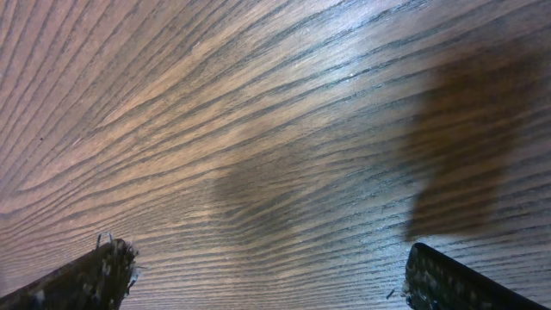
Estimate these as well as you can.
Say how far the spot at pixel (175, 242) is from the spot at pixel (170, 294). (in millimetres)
48 millimetres.
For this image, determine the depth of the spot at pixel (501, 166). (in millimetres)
86 millimetres.
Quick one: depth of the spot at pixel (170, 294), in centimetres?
18.7 centimetres.
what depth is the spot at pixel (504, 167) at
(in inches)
3.4 inches.
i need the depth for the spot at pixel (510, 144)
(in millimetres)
84 millimetres.
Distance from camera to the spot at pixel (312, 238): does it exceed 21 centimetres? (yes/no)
No.
